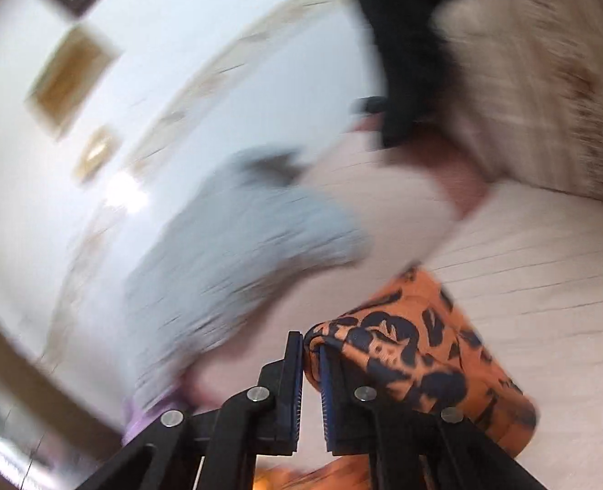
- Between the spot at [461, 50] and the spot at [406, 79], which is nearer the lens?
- The closer one is the spot at [461, 50].
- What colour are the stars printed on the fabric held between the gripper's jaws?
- There are no stars; the markings are irregular dark patches.
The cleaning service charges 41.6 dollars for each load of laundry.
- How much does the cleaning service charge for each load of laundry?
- 41.6 dollars
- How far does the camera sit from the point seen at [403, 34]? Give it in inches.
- Depth: 12.4 inches.
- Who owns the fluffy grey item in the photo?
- The photo does not show who owns the fluffy grey item.
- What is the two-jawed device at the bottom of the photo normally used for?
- It is normally used for grasping and holding objects.
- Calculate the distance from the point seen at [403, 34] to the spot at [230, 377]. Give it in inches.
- Close to 27.4 inches.
